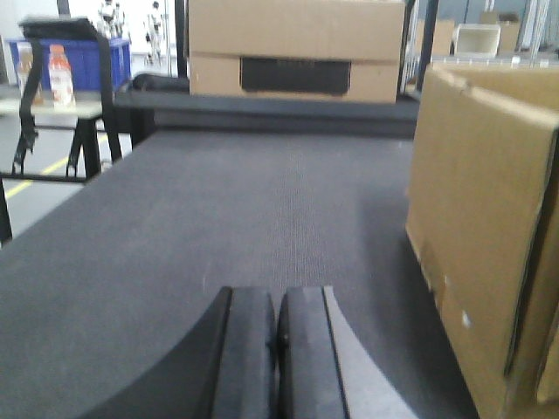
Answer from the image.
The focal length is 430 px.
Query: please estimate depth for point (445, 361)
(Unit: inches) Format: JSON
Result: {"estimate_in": 12.8}
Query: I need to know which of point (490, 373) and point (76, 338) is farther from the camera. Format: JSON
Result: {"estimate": "point (76, 338)"}
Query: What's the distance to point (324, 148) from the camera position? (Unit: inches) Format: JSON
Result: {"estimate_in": 34.3}
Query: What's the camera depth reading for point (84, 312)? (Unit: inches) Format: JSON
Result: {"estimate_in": 14.6}
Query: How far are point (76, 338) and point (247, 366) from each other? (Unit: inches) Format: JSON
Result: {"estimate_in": 12.3}
